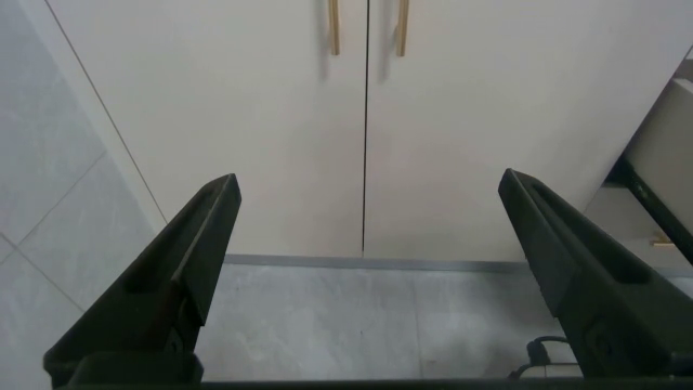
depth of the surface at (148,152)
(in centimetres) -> 57.3
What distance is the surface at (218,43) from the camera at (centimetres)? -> 44.3
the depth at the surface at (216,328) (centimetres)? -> 74.6
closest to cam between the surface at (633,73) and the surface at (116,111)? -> surface at (633,73)
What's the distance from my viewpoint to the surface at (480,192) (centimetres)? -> 59.6
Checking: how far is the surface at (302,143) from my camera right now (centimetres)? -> 54.5
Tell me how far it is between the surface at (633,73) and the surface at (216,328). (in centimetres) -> 82.9
